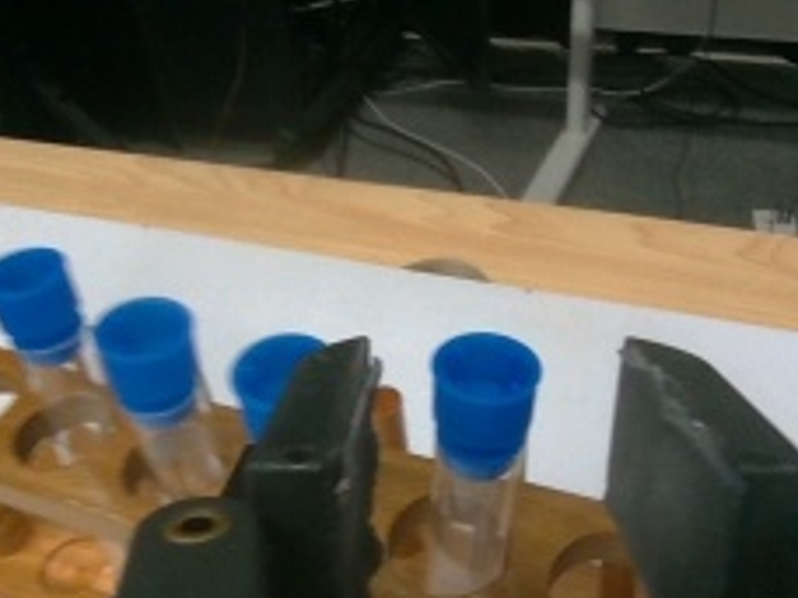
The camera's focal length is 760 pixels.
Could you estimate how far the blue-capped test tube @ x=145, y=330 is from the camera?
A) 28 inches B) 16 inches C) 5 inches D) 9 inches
C)
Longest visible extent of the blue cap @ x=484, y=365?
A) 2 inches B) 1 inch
B)
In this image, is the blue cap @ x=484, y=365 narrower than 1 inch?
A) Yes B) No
A)
